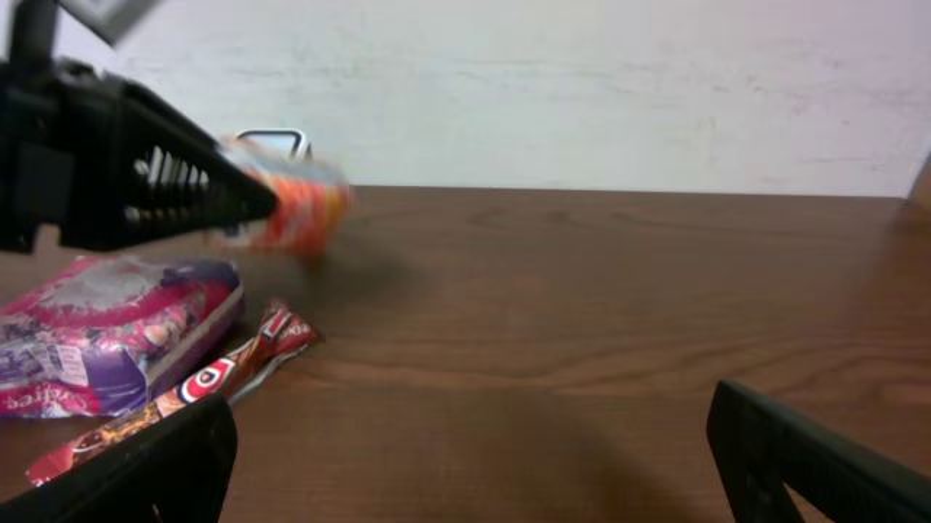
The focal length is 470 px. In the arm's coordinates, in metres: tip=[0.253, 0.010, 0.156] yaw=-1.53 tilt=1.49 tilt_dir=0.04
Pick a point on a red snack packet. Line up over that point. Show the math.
Red snack packet: pixel (230, 376)
Spot straight below the gripper: below the image
Gap right in the image ≈ -0.145 m
Gap up in the image ≈ 0.154 m
Image right, in the arm's axes = (cos(yaw), sin(yaw)) = (cos(-1.53), sin(-1.53)) = (0.041, -0.999)
Image up, in the arm's axes = (-sin(yaw), cos(yaw)) = (0.999, 0.041)
Move = gap right · image right + gap up · image up = -0.145 · (0.041, -0.999) + 0.154 · (0.999, 0.041) = (0.148, 0.151) m
Target = tip + move = (0.253, 0.010) + (0.148, 0.151) = (0.401, 0.161) m
Distance to move = √(0.148² + 0.151²) = 0.211 m
Lined up to begin with (within 0.02 m)? 0.211 ≥ 0.02, so no
